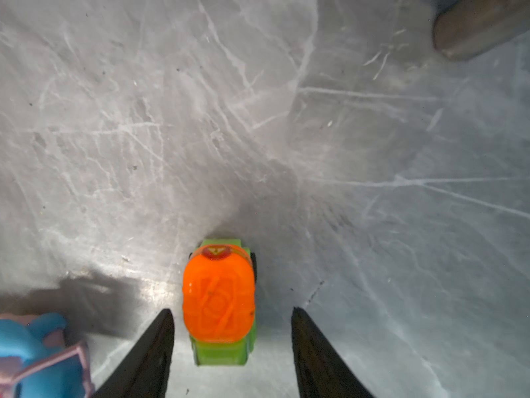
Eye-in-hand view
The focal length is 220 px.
Estimate the sideways and vertical offset of the orange-topped green block from the gripper's line of sight. In inches, please. Number only. Positive means right and down. [0, -1]
